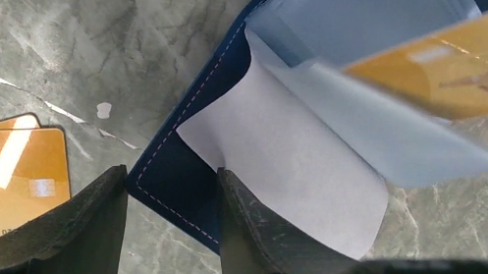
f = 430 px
Operator: To close the gap between the wallet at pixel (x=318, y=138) and the orange-gold credit card at pixel (x=457, y=71) by moving only the wallet, which way should the arm slide it in the image, left or right?
a. left
b. right
Robot: b.
Operator: Rotating the picture 90 degrees counterclockwise, which would sit farther left, the wallet or the orange-gold credit card at pixel (x=457, y=71)?
a. the orange-gold credit card
b. the wallet
Robot: a.
Operator: Relative to the wallet, is a leftward gripper move in the camera view a move toward or away from it?
a. away from
b. toward
Robot: a.
Operator: For a grab at the centre of this view, which way would the grab be too far relative to the orange-gold credit card at pixel (x=457, y=71), left or right?
a. right
b. left
Robot: b.
